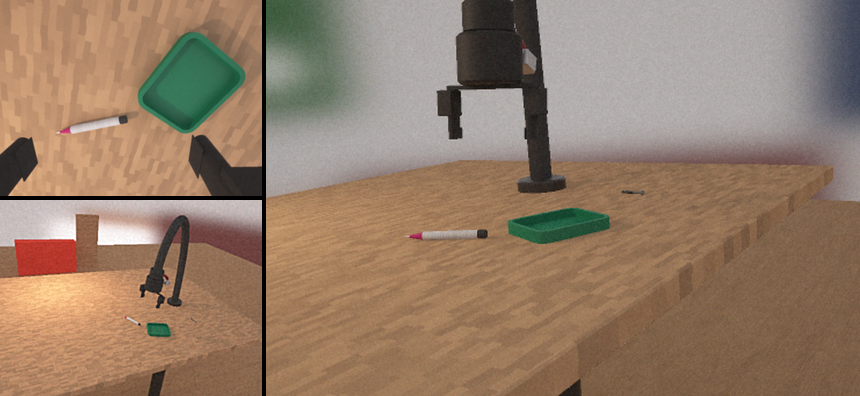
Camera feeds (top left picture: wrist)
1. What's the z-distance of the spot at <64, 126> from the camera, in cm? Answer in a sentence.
In this image, the depth of the spot at <64, 126> is roughly 24.4 centimeters.
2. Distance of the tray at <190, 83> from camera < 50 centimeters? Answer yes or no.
yes
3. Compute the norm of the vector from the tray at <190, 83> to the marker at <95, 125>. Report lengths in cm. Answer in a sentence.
As the crow flies, the tray at <190, 83> to the marker at <95, 125> is 14.1 centimeters.
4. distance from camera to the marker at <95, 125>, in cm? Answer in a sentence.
From where the picture was taken, the marker at <95, 125> is about 22.9 centimeters away.
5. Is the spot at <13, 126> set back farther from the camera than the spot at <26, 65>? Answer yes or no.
yes
